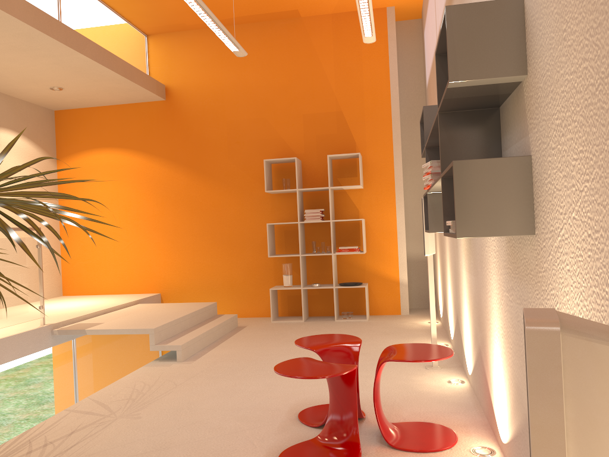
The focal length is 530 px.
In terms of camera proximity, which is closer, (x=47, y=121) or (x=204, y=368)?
(x=204, y=368)

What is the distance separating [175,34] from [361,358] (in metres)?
5.04

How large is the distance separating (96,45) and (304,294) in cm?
361

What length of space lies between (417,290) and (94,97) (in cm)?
491

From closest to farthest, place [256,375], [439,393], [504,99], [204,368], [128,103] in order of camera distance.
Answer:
[504,99] < [439,393] < [256,375] < [204,368] < [128,103]

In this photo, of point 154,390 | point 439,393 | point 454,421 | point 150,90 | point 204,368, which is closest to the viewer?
point 454,421

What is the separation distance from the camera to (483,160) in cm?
177

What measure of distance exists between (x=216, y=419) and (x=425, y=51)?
5.08 metres

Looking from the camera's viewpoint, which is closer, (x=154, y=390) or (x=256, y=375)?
(x=154, y=390)

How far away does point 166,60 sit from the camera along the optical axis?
710 centimetres

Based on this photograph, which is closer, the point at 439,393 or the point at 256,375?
the point at 439,393

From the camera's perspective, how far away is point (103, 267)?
727 centimetres

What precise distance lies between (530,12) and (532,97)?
0.26 metres

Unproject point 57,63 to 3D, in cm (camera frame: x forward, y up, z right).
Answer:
(547, 170, -255)

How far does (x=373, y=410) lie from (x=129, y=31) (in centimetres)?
567

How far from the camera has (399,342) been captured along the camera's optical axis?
503 centimetres

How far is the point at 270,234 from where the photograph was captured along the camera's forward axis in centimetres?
656

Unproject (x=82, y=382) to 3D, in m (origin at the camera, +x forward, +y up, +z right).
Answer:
(5.38, -1.58, -2.26)

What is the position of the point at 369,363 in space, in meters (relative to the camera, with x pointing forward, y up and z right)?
(4.31, -1.10, 0.53)

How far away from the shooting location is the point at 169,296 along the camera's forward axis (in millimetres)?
7111

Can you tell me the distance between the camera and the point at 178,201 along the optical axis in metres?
7.08

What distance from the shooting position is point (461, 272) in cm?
386

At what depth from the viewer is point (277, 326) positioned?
6.19 meters
